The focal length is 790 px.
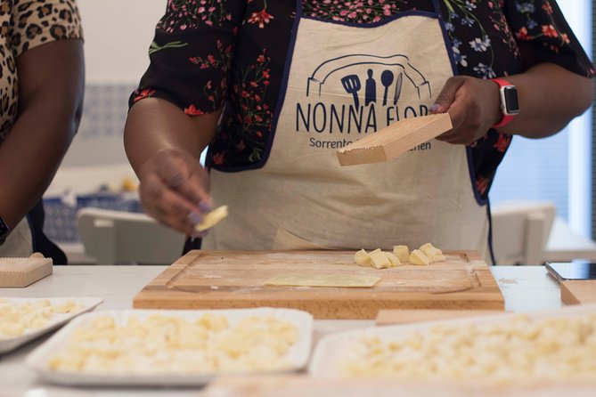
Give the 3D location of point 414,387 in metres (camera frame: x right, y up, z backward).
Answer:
(0.09, -0.15, -0.64)

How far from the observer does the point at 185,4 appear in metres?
1.41

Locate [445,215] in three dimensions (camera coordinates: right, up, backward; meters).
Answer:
(0.28, -0.03, -1.48)

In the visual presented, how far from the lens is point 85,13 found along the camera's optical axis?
4.19 meters

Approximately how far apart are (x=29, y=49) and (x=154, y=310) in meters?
0.80

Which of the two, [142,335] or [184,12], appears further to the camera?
[184,12]

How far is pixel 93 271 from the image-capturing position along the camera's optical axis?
4.42 ft

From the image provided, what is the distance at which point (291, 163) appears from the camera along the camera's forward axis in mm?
1421

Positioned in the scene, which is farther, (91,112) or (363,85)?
(91,112)

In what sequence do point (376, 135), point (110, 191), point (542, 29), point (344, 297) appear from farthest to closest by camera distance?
point (110, 191)
point (542, 29)
point (376, 135)
point (344, 297)

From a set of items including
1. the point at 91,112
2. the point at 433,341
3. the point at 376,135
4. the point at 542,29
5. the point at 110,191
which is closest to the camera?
the point at 433,341

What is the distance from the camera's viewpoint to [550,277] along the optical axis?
1249 mm

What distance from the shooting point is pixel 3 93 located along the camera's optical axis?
4.99 ft

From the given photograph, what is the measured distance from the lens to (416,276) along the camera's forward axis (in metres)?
1.17

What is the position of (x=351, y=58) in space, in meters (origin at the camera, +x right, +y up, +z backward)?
(0.09, 0.25, -1.39)

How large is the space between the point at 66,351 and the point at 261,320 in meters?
0.22

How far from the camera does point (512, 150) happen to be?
477cm

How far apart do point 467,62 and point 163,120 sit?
561mm

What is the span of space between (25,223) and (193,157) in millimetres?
546

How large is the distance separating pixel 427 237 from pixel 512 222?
886mm

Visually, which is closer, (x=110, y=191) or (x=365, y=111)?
(x=365, y=111)

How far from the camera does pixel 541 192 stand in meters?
4.77

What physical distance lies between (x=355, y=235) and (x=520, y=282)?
0.33 metres
